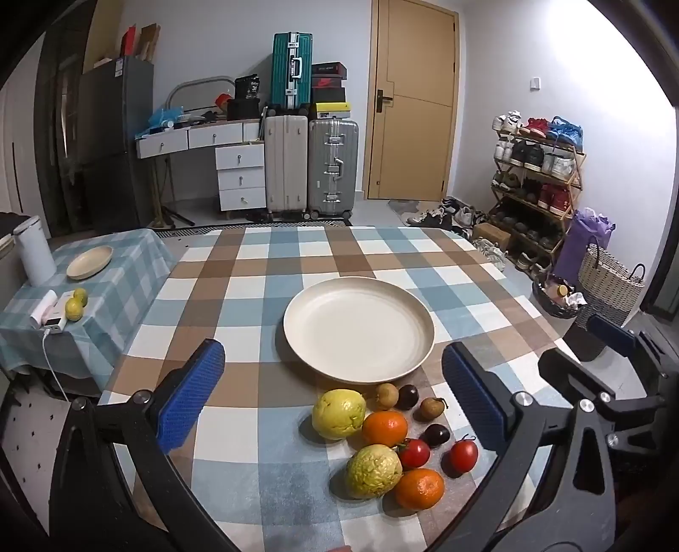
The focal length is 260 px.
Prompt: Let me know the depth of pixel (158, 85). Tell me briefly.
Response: About 1.58 m from the camera.

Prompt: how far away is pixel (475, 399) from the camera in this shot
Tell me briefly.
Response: About 0.07 m.

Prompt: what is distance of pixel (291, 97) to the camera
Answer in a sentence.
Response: The camera is 1.69 m from pixel (291, 97).

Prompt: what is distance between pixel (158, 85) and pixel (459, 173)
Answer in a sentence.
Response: I'd say 3.30 m.

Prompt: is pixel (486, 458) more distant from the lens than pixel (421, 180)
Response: nope

